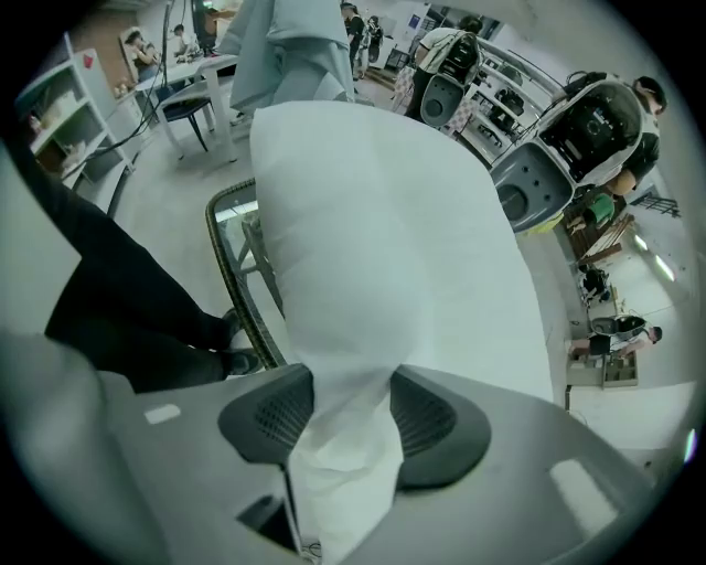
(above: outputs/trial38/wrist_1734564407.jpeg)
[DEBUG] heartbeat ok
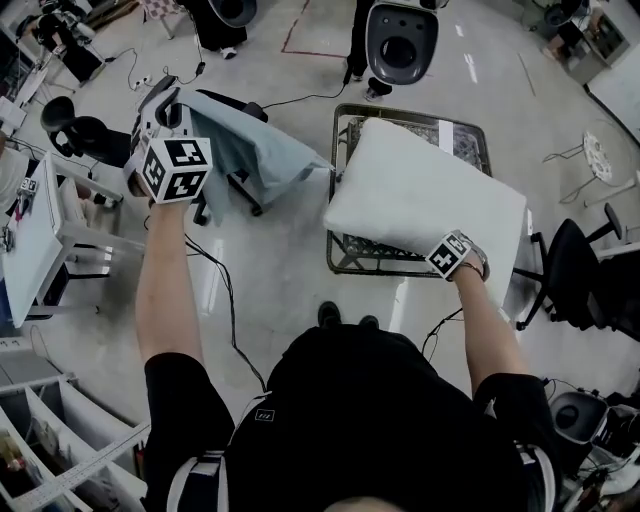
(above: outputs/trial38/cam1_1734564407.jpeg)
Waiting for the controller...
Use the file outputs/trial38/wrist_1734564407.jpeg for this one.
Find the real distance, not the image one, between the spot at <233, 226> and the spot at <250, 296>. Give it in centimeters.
12.7 cm

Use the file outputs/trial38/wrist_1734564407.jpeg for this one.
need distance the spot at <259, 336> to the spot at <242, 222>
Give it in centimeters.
19.0 cm

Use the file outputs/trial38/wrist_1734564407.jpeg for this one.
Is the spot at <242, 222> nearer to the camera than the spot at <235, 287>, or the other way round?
The spot at <235, 287>

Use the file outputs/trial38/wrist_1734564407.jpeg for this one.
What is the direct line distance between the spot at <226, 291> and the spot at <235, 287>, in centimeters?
79.1 cm

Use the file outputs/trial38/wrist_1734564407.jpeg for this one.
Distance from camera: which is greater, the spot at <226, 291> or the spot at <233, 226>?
The spot at <226, 291>

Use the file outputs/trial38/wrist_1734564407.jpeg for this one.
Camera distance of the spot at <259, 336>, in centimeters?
20.4 cm

